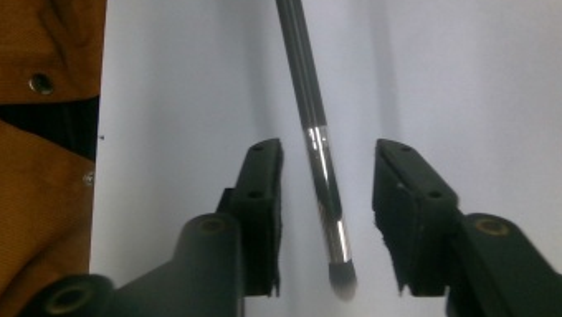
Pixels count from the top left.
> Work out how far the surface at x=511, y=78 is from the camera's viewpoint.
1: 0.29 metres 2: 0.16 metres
2
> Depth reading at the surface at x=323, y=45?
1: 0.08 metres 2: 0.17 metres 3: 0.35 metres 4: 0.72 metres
2
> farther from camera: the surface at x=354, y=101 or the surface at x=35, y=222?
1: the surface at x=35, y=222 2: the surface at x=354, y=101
1
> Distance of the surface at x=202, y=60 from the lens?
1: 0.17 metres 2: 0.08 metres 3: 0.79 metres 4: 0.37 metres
1
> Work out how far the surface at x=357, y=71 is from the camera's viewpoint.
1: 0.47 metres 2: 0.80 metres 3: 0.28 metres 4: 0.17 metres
4
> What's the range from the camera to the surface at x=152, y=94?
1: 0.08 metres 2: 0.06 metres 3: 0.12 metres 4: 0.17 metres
4
